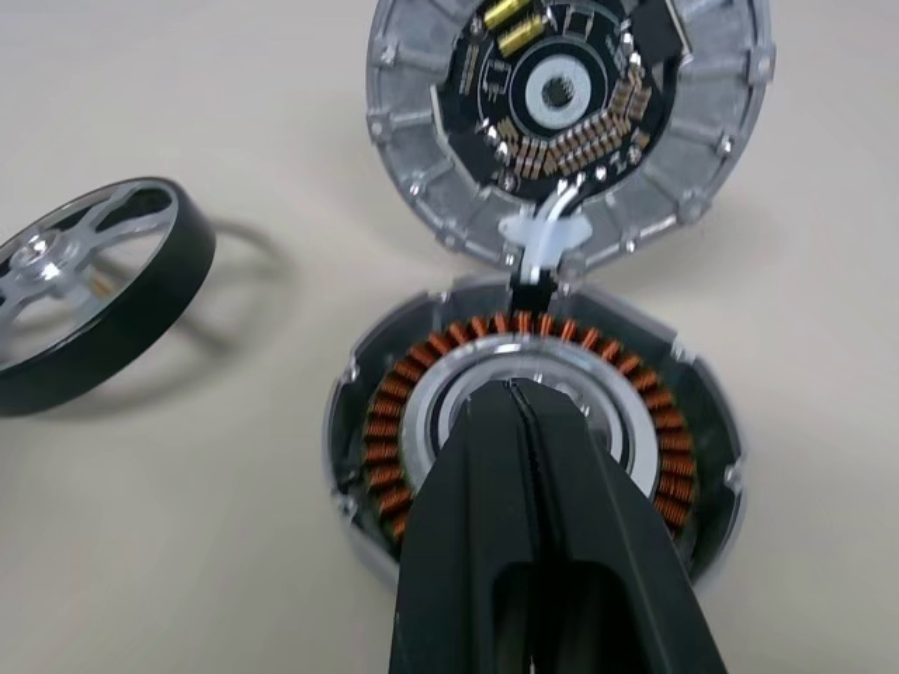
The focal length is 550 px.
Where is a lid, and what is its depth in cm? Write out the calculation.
Location: (523, 115)
Edge pixels: (372, 137), (747, 137)
Size in pixels = 747 − 372 = 375 px
True size ≈ 8.9 cm
Depth = focal length × true size ÷ size in pixels = 550 × 8.9 ÷ 375 = 13.1 cm
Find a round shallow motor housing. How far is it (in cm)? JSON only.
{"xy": [651, 400], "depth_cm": 13.3}
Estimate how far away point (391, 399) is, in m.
0.135
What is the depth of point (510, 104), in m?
0.134
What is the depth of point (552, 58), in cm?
12.8
